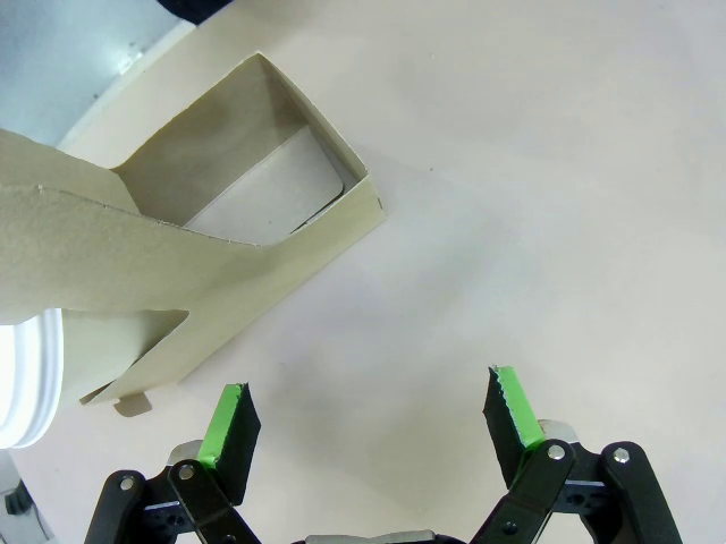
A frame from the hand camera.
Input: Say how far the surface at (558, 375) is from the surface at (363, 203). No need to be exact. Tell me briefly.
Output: My estimate is 15cm.
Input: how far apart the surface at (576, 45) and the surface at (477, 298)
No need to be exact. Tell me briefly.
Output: Just about 20cm.
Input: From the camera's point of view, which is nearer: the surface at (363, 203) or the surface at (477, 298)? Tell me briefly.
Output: Should be the surface at (363, 203).
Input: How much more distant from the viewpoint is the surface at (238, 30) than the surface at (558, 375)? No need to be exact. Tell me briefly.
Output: Looks like 5cm.
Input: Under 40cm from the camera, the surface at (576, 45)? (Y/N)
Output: Y
